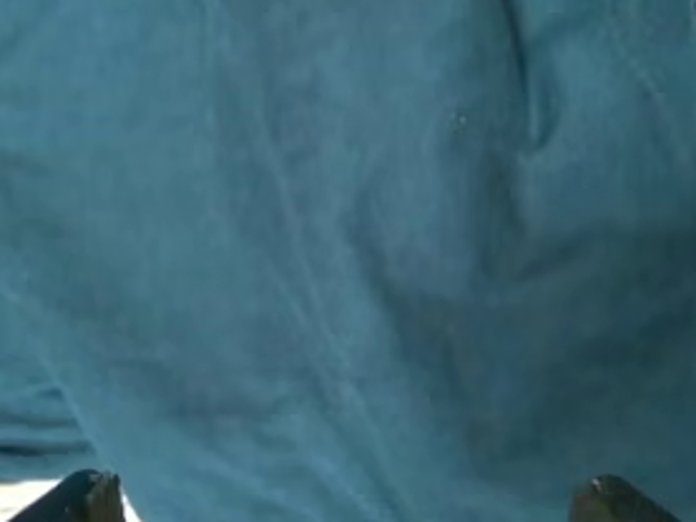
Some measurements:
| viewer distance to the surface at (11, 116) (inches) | 9.5 |
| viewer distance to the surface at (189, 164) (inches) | 8.9 |
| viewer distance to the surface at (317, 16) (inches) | 8.1 |
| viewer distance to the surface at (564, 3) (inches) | 7.4 |
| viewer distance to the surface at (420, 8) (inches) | 7.7 |
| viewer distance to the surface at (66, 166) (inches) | 9.4 |
